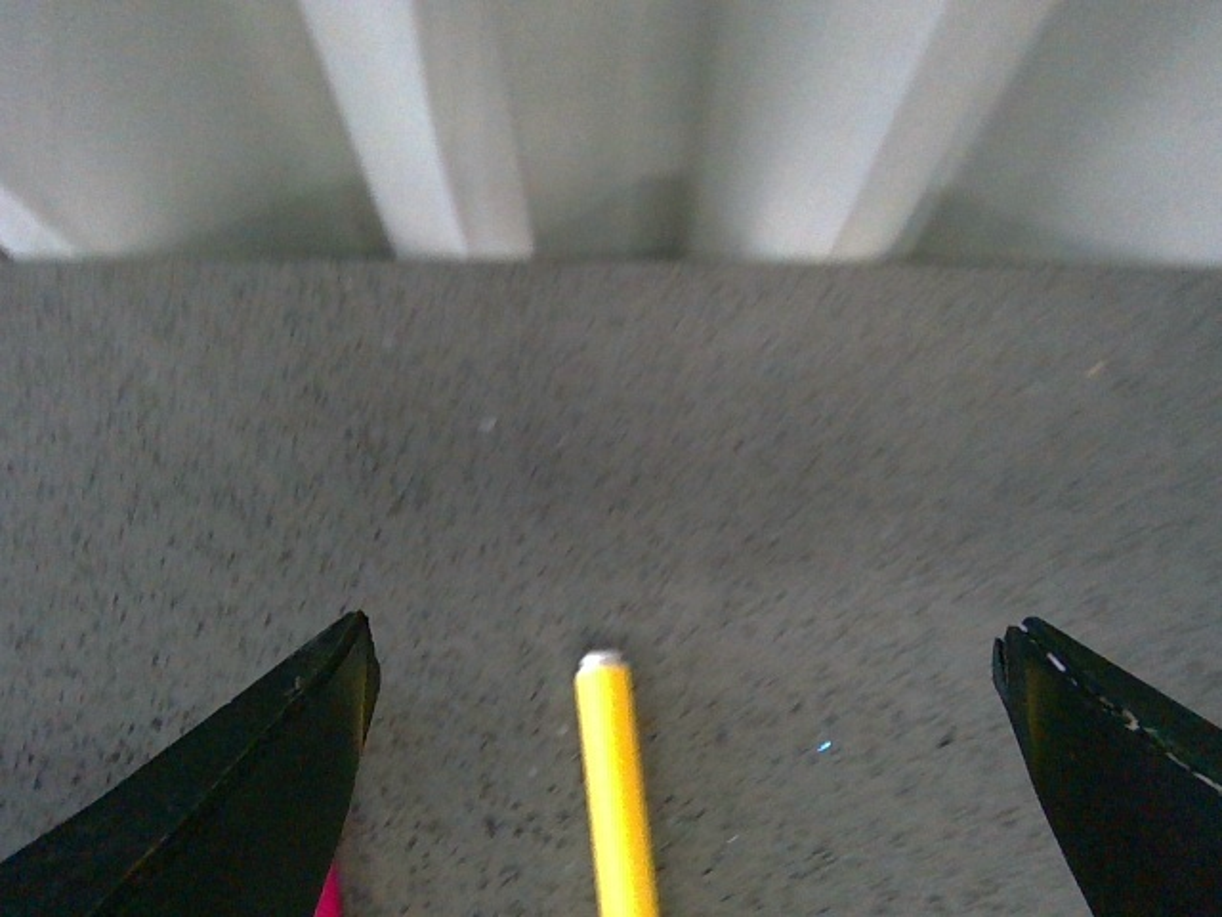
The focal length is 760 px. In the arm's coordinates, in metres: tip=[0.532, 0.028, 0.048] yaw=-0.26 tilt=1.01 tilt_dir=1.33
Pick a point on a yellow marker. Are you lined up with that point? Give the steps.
Yellow marker: at (625, 883)
Spot straight below the gripper: (645, 768)
Offset right in the image ≈ -0.006 m
Offset up in the image ≈ -0.032 m
Image right, in the arm's axes = (cos(yaw), sin(yaw)) = (cos(-0.26), sin(-0.26)) = (0.966, -0.257)
Image up, in the arm's axes = (-sin(yaw), cos(yaw)) = (0.257, 0.966)
Move = offset right * image right + offset up * image up = -0.006 * (0.966, -0.257) + (-0.032) * (0.257, 0.966) = (-0.014, -0.029) m
Target = tip + move = (0.532, 0.028) + (-0.014, -0.029) = (0.518, -0.001) m
Distance to move = sqrt((-0.014)^2 + (-0.029)^2) = 0.032 m
Lined up (within 0.02 m)? 0.032 >= 0.02, so no
